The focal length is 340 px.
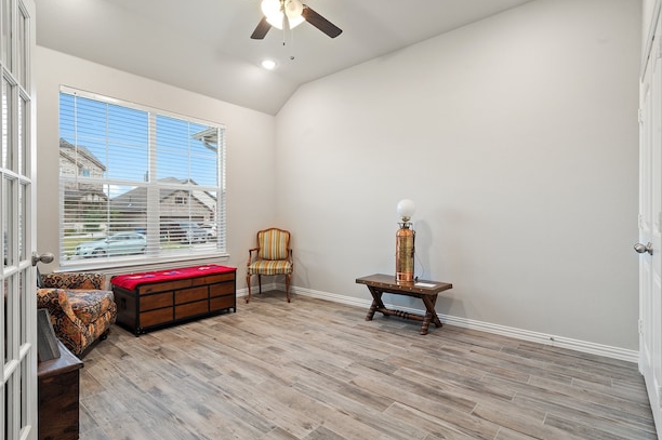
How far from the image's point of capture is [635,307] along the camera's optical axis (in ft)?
8.78

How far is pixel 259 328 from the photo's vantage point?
360 centimetres

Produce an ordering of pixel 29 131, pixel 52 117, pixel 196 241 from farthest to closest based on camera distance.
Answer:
pixel 196 241
pixel 52 117
pixel 29 131

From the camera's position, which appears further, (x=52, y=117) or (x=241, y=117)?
(x=241, y=117)

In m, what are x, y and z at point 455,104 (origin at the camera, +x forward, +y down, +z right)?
(3.57, -1.22, 1.32)

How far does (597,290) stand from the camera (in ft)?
9.27

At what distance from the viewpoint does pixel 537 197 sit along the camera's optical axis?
10.2 feet

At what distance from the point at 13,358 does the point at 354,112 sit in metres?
4.02

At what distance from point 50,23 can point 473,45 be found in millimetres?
3996

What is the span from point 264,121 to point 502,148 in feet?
11.3

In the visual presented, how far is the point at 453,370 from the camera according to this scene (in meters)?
2.57

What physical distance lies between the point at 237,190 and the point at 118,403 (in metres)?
3.17

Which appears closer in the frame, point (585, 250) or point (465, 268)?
point (585, 250)

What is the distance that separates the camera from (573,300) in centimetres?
293

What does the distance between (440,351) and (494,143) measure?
204 centimetres

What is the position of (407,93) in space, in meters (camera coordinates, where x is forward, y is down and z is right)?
(3.95, -1.48, 0.89)

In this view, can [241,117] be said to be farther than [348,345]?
Yes

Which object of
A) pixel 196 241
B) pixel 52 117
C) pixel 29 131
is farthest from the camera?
pixel 196 241

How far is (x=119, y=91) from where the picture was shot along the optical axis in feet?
12.4

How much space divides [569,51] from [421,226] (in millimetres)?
2070

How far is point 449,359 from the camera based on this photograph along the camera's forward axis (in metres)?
2.77

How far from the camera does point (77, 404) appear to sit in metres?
1.81

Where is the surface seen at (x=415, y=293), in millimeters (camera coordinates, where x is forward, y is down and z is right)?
(3337, 720, 832)
